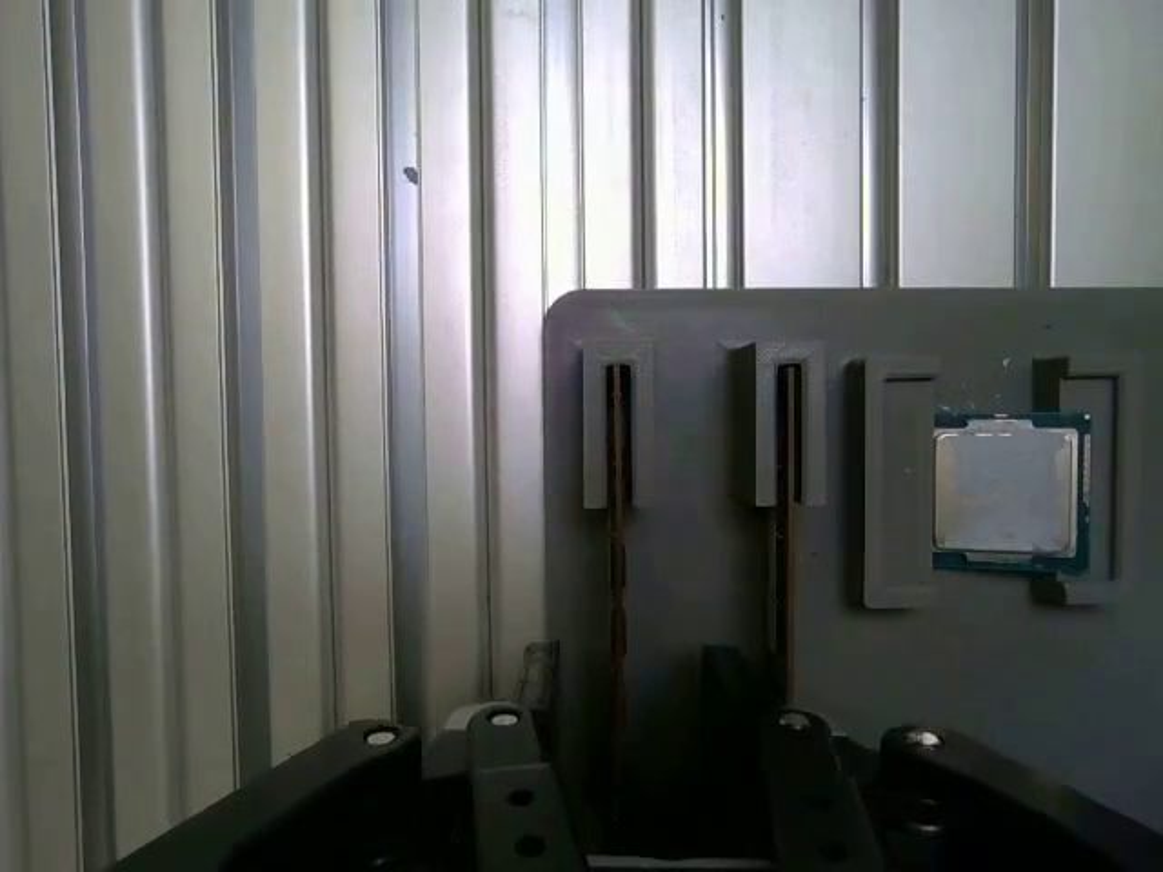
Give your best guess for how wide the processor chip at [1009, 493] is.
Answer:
33 mm
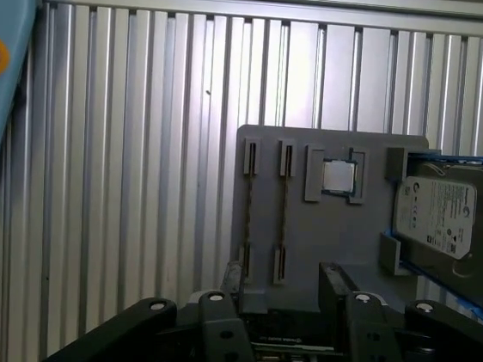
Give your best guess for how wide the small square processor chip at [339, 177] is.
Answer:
32 mm
